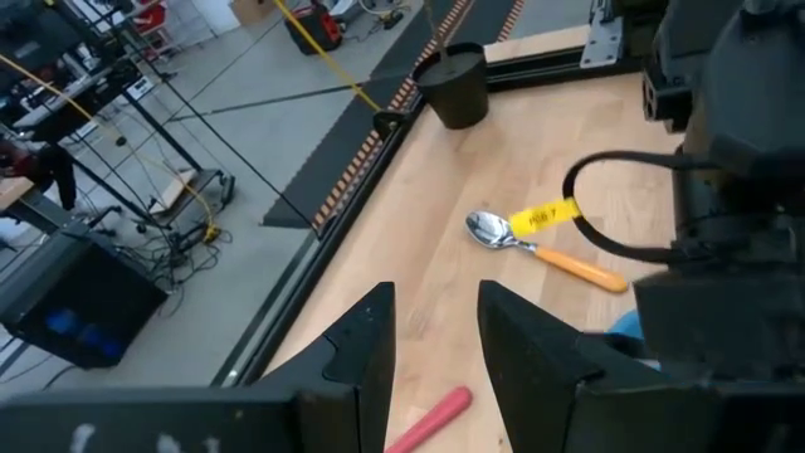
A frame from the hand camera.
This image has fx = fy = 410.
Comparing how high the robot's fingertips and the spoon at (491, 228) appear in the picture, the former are lower.
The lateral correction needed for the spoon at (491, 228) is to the right.
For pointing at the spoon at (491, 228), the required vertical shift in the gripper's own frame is down.
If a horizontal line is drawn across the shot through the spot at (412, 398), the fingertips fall above it.
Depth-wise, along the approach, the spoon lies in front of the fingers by 0.351 m.
